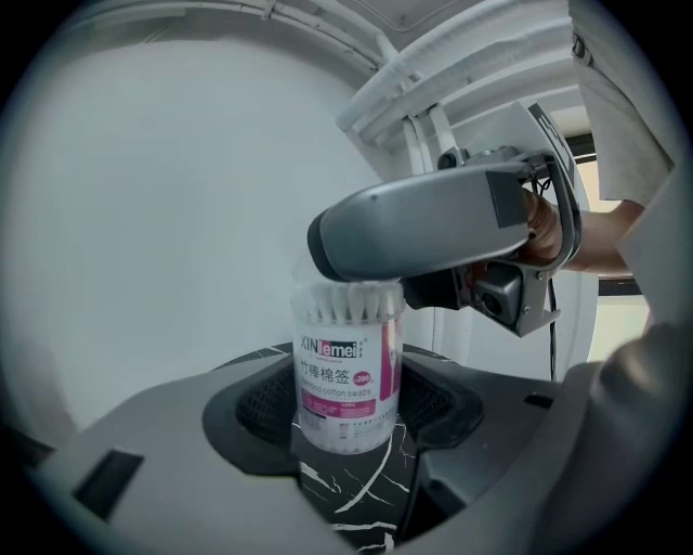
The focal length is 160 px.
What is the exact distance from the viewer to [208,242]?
20.35 inches

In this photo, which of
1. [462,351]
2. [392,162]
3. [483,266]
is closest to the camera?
[483,266]

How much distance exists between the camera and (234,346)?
562mm

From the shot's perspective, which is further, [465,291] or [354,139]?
[354,139]

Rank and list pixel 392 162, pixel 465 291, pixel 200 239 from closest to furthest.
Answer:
pixel 465 291 < pixel 200 239 < pixel 392 162

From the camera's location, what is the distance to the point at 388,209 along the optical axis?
0.165 ft

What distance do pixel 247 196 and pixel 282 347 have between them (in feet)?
2.221

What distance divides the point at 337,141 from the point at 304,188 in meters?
0.483

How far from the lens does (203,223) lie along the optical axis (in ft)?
1.644

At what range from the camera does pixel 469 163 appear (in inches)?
3.27

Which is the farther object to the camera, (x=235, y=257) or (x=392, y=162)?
(x=392, y=162)

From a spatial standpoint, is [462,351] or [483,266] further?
[462,351]

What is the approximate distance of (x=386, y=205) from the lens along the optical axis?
5.0 centimetres

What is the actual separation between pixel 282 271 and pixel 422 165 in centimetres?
101.1

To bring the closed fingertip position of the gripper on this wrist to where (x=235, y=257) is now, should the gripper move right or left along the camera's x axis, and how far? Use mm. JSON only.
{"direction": "left", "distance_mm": 452}

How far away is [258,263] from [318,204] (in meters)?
0.438

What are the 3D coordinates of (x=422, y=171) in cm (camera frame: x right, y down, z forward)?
(46.3, -62.9, 84.7)

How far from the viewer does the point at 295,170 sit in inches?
28.95

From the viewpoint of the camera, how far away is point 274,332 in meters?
0.669

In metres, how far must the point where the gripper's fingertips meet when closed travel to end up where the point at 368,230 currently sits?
0.090

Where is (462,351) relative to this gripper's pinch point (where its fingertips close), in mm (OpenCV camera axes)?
(584, 337, 578)

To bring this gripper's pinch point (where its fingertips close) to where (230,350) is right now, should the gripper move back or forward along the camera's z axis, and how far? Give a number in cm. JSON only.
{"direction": "forward", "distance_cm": 43.9}

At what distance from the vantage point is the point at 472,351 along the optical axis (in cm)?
77.4

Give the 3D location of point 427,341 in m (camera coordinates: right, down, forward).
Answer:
(0.480, 0.398, 0.880)

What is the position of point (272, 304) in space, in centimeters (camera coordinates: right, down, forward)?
(-32.2, 12.5, 67.0)

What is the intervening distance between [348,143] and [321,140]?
231 mm

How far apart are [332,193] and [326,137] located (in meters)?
0.411
